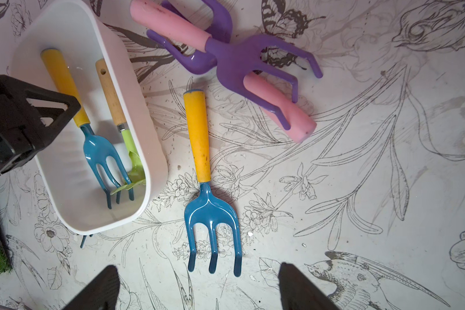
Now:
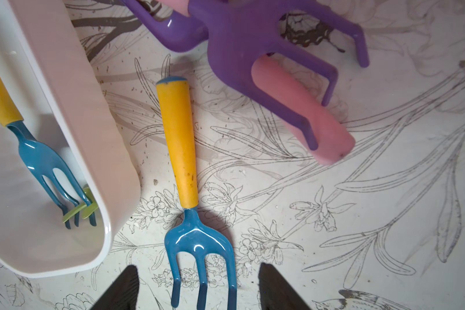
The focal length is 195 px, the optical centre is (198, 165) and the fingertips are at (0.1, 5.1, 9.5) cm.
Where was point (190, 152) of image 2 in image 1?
[205, 139]
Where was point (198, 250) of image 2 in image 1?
[210, 221]
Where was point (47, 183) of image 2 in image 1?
[98, 171]
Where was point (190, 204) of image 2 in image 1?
[205, 178]
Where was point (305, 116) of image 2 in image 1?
[277, 105]
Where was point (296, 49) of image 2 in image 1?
[273, 68]
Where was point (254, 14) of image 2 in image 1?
[245, 49]
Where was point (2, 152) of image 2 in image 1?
[70, 148]
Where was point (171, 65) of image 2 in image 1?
[193, 83]
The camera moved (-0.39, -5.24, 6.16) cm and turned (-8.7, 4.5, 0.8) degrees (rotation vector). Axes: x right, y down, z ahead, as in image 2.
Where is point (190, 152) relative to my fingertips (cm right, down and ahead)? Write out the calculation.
In image 1: (205, 139)
Lens distortion: small
Without the rotation = (205, 139) rotated by (8.7, -4.5, -0.8) degrees = (189, 108)
Parallax in y = 108 − 152 = -44 px
Pixels from centre = 108 − 165 = -57 px
Depth = (focal length × move down − pixels from centre × move ahead) ÷ parallax = (195 × (-5.24) − (-57) × 6.16) ÷ (-44) = (-1021.8 − (-351.12)) ÷ (-44) = -670.68 ÷ (-44) = 15.2 cm
Right of the camera = (x − centre x) × depth ÷ focal length = (190 − 198) × 15.2 ÷ 195 = -0.6 cm
Down from the camera = (y − centre y) × depth ÷ focal length = (152 − 165) × 15.2 ÷ 195 = -1.0 cm
From the fingertips = (right, down, depth) − fingertips = (-0.6, -1.0, 15.2) − (0.1, 5.1, 9.5) = (-0.7, -6.1, 5.7) cm
If I closed now, would that point be between the fingertips? no
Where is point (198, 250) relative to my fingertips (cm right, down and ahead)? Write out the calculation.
In image 1: (210, 221)
Lens distortion: small
Without the rotation = (210, 221) rotated by (8.7, -4.5, -0.8) degrees = (195, 190)
Parallax in y = 190 − 250 = -60 px
Pixels from centre = 190 − 165 = 25 px
Depth = (focal length × move down − pixels from centre × move ahead) ÷ parallax = (195 × (-5.24) − 25 × 6.16) ÷ (-60) = (-1021.8 − 154) ÷ (-60) = -1175.8 ÷ (-60) = 19.6 cm
Right of the camera ≈ -0.1 cm
Down from the camera ≈ 7.9 cm
From the fingertips = (right, down, depth) − fingertips = (-0.1, 7.9, 19.6) − (0.1, 5.1, 9.5) = (-0.2, 2.8, 10.1) cm
If I closed now, would that point be between the fingertips? no
